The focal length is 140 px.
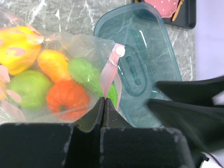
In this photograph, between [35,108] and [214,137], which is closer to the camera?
[214,137]

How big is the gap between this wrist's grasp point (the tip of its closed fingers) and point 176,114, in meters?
0.084

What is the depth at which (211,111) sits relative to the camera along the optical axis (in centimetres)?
14.1

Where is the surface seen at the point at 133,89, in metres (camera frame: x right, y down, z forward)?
(0.077, 0.014, 0.472)

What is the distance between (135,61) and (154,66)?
9.2 centimetres

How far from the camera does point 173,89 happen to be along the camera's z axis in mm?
217

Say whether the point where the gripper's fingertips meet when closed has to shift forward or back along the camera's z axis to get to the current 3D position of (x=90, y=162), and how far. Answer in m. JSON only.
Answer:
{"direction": "back", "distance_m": 0.087}

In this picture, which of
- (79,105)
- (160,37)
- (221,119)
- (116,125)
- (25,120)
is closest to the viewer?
(116,125)

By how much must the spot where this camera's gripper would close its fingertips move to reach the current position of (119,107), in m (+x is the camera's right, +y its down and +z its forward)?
(0.033, 0.058, 0.299)

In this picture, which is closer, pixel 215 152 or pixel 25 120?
pixel 215 152

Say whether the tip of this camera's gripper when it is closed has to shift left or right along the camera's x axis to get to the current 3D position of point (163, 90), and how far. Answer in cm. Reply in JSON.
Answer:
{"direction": "right", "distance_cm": 9.1}

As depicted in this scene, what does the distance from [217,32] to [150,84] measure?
40.3 cm

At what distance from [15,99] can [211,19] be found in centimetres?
78.5

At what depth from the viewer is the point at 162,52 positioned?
534 millimetres

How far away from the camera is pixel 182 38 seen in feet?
1.935

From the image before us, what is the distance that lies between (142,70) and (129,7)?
21.1 cm

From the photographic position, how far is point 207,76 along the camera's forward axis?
2.122 ft

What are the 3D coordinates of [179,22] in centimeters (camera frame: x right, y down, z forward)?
(28.8, -26.8, 57.6)

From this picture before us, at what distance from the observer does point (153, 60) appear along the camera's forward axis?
513mm

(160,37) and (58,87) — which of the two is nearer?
(58,87)

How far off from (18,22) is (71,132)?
0.374 meters

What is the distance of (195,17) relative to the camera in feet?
1.959

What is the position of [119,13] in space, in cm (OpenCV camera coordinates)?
(2.1, -18.4, 34.9)

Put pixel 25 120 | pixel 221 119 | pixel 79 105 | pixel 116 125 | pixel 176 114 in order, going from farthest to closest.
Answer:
pixel 25 120 > pixel 79 105 > pixel 176 114 > pixel 221 119 > pixel 116 125

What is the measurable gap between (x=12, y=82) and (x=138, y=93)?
36.5cm

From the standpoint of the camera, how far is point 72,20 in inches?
14.53

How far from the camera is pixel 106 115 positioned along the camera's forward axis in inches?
3.72
